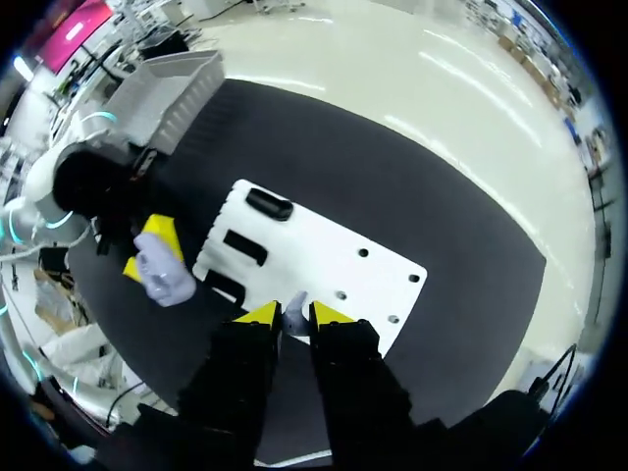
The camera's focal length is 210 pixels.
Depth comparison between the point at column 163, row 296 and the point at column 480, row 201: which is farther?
The point at column 480, row 201
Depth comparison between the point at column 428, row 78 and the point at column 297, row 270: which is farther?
The point at column 428, row 78
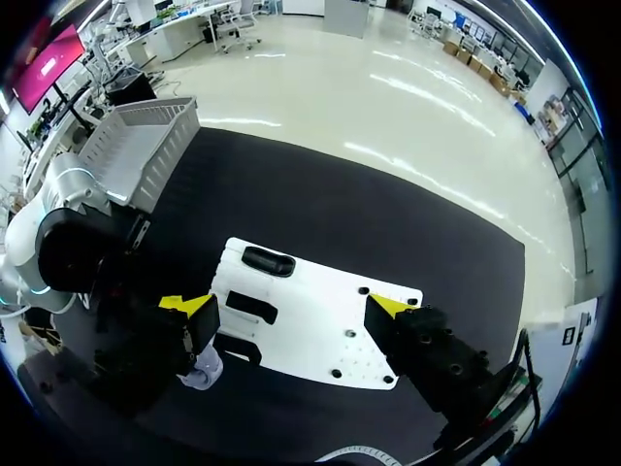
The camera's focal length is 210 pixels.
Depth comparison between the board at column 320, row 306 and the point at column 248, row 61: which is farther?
The point at column 248, row 61
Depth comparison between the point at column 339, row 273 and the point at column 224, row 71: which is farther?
The point at column 224, row 71
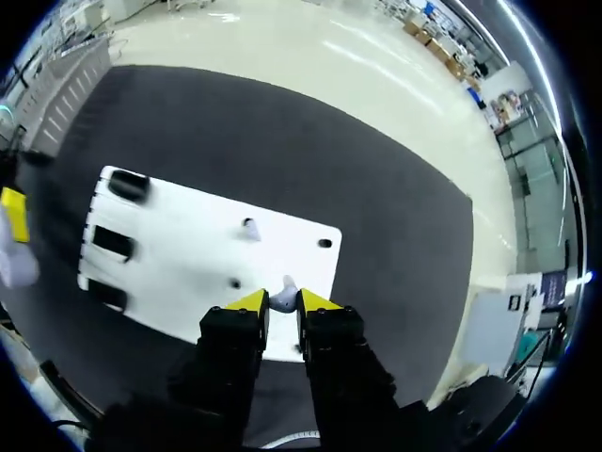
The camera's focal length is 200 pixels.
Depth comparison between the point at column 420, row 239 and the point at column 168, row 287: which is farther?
The point at column 420, row 239
